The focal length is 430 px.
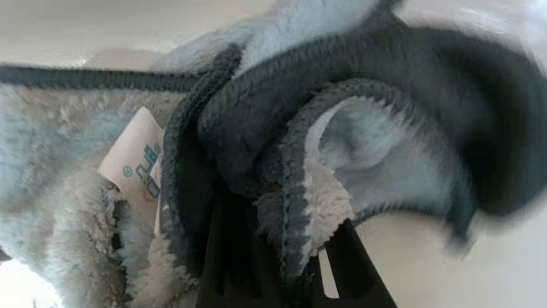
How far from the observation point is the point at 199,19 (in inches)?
6.15

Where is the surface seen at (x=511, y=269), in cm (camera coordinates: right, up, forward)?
(7.2, -3.6, 13.6)

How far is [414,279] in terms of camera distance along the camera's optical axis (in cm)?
13.6

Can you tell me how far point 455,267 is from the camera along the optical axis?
0.137m

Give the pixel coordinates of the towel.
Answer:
[220,143]

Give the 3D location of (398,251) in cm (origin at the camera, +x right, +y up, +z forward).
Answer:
(3.9, -3.1, 13.8)

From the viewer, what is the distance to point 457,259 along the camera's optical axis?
0.137 m

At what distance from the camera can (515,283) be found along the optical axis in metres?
0.135

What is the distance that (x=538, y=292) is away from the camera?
134mm

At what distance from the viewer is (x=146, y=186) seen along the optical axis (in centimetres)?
12.1

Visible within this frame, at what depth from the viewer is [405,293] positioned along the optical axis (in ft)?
0.446
